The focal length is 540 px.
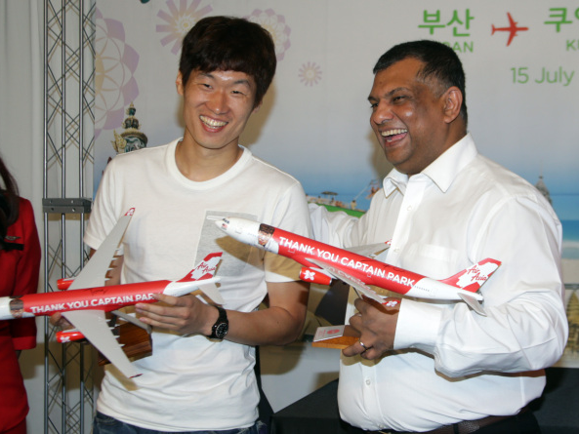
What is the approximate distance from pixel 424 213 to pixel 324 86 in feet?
7.00

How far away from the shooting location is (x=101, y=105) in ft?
14.3

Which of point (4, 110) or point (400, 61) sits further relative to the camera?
point (4, 110)

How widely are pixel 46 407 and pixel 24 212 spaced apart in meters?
1.89

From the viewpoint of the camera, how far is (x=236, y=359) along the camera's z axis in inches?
90.8

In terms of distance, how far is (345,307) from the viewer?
4198 mm

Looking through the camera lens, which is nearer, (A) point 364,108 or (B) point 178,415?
(B) point 178,415

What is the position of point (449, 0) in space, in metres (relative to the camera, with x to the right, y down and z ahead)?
(1.21, -1.65, 4.15)

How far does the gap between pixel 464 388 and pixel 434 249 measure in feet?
1.86

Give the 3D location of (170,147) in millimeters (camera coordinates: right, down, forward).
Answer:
(-564, -328, 2568)

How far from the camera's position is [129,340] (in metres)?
2.28

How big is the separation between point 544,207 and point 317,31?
265 cm

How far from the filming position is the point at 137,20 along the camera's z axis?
4.33 meters

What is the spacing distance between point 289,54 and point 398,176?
2.00 m

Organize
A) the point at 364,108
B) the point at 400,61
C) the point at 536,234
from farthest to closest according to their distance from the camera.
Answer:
the point at 364,108 > the point at 400,61 > the point at 536,234

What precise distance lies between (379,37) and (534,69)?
1183mm

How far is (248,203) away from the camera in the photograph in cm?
235

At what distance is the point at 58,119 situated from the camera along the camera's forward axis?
4.57 meters

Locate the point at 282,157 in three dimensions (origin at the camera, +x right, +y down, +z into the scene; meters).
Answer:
(-0.05, -0.47, 4.27)

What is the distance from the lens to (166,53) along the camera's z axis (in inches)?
170

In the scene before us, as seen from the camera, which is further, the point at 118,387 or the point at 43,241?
the point at 43,241

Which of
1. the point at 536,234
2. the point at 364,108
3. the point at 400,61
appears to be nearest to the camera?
the point at 536,234

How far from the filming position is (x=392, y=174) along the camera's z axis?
268 cm
